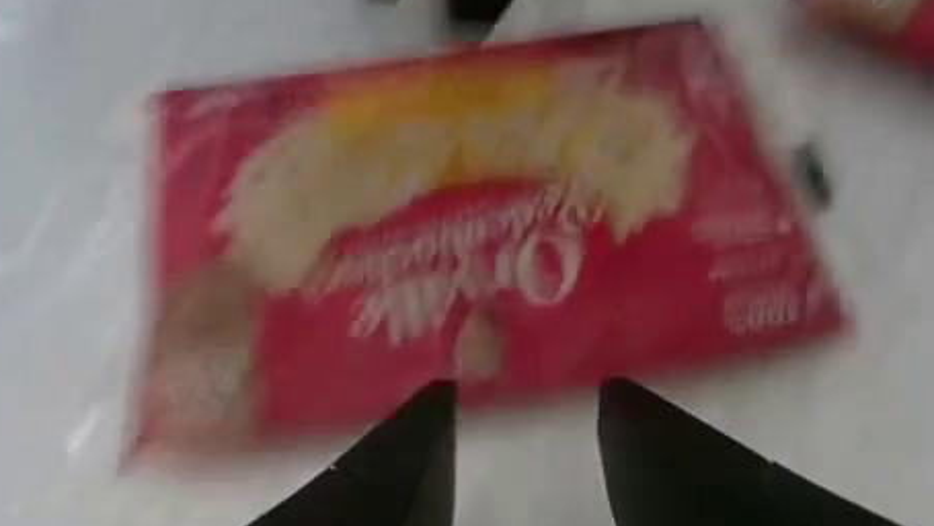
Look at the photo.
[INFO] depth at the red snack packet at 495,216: 16.4 centimeters
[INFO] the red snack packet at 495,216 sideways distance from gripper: 0.3 centimeters to the left
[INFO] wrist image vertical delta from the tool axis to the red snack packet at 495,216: 1.9 centimeters up
